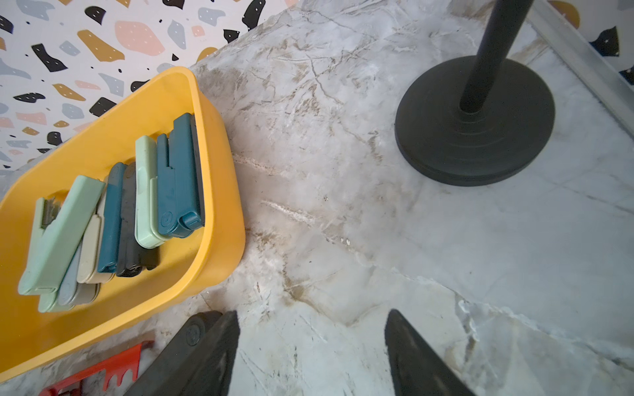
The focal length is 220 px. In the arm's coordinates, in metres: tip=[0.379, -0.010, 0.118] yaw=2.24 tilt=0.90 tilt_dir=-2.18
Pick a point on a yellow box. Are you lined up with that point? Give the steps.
Yellow box: pixel (199, 259)
Spot straight below the gripper: (356, 309)
Offset right in the image ≈ -0.101 m
Offset up in the image ≈ 0.032 m
Image right, in the arm's axes = (cos(yaw), sin(yaw)) = (cos(2.24), sin(2.24)) = (-0.620, 0.784)
Image up, in the arm's axes = (-sin(yaw), cos(yaw)) = (-0.784, -0.620)
Move = offset right × image right + offset up × image up = -0.101 × (-0.620, 0.784) + 0.032 × (-0.784, -0.620) = (0.038, -0.099) m
Goal = tip + move = (0.379, -0.010) + (0.038, -0.099) = (0.417, -0.109) m
Distance to move = √(0.038² + (-0.099)²) = 0.106 m
Lined up (within 0.02 m)? 0.106 ≥ 0.02, so no
